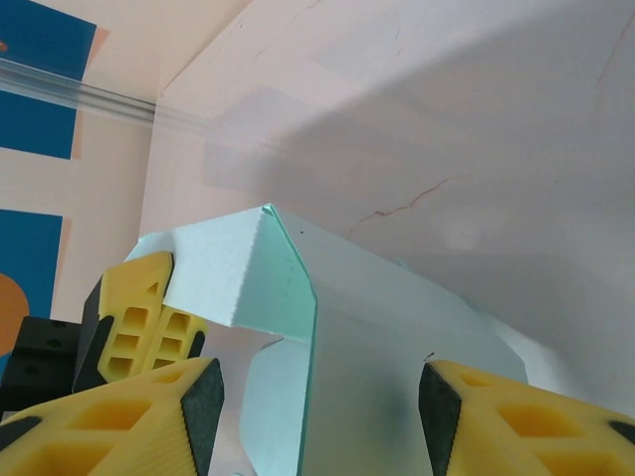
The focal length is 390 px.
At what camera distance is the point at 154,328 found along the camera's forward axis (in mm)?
185

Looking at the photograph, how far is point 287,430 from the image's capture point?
0.878 ft

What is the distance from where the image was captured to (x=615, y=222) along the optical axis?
0.130 meters

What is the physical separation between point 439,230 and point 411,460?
0.113m

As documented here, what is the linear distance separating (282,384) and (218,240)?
169 mm

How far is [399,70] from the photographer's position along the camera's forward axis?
0.725 feet

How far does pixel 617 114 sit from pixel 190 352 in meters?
0.204

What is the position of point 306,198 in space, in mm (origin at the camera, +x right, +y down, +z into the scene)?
(-8, -29, 286)

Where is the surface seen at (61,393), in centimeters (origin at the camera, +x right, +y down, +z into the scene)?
(-12.6, 7.6, 19.0)

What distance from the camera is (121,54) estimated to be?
58.3 cm

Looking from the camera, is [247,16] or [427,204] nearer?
[427,204]

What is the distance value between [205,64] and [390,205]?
1.373ft

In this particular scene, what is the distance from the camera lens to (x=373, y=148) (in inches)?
9.13

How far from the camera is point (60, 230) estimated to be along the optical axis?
72.7cm

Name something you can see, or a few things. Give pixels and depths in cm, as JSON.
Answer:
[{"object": "paper box", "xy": [377, 308], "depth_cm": 10.9}, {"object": "tabletop", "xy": [447, 118], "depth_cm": 19.1}]

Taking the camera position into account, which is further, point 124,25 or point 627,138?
point 124,25

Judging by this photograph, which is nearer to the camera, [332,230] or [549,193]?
[549,193]

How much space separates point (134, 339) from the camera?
0.598ft
